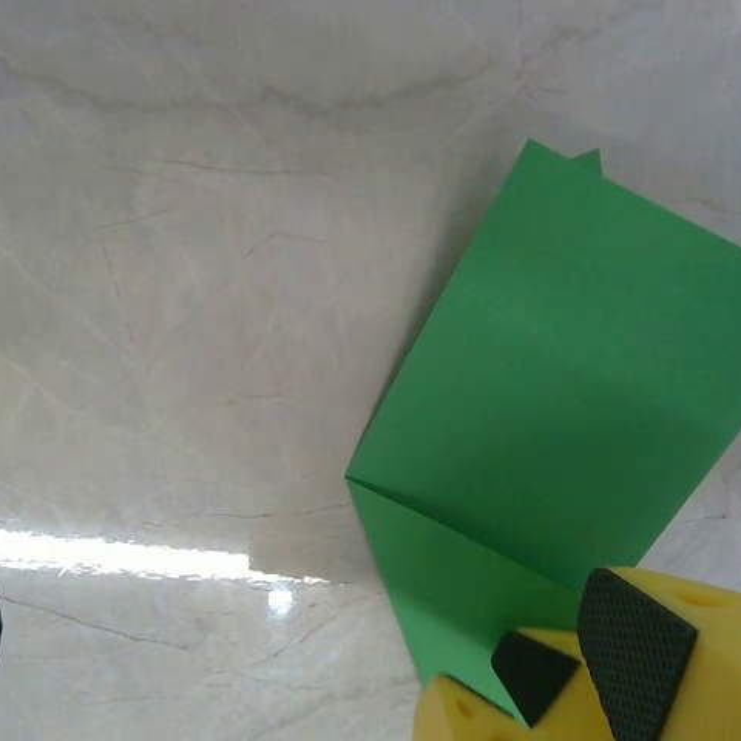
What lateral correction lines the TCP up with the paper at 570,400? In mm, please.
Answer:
Should be 80 mm right.
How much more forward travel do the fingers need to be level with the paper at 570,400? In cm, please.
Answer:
Still 8.0 cm.
